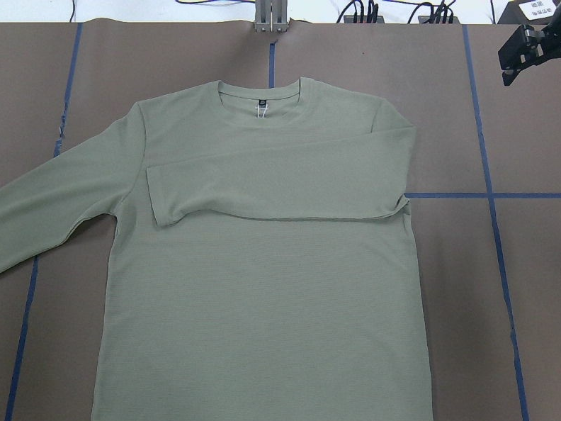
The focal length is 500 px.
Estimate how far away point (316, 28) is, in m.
1.035
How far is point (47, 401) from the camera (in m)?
0.765
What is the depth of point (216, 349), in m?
0.798
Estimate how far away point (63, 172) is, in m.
0.901
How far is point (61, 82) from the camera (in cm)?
97.9
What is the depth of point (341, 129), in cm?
94.4
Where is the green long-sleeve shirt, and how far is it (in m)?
(258, 284), 0.834 m
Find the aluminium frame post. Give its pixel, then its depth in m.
(270, 15), 0.997 m
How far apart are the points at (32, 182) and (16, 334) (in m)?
0.278
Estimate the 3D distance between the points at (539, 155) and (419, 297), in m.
0.378
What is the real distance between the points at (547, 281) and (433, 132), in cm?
34.0
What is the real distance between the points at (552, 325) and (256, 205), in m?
0.536
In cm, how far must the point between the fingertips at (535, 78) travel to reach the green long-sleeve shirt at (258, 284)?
52.5
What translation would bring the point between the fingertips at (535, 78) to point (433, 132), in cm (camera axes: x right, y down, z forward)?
-8.2, 2.3, 22.4
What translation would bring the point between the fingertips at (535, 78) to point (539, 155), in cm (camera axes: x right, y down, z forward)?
11.4, 7.0, 21.1
